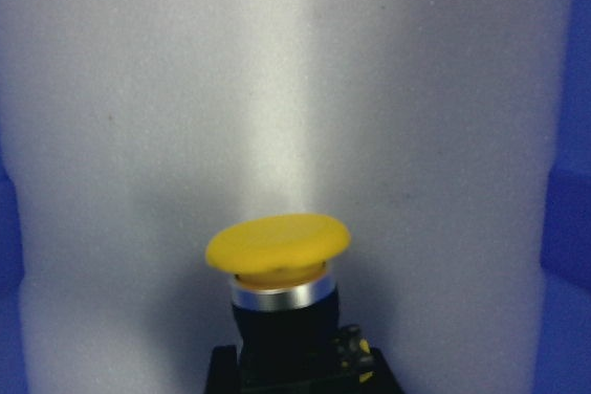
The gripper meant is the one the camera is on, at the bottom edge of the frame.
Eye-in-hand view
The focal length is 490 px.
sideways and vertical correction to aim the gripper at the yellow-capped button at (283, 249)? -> The offset is 0.6 cm to the left and 4.8 cm up.
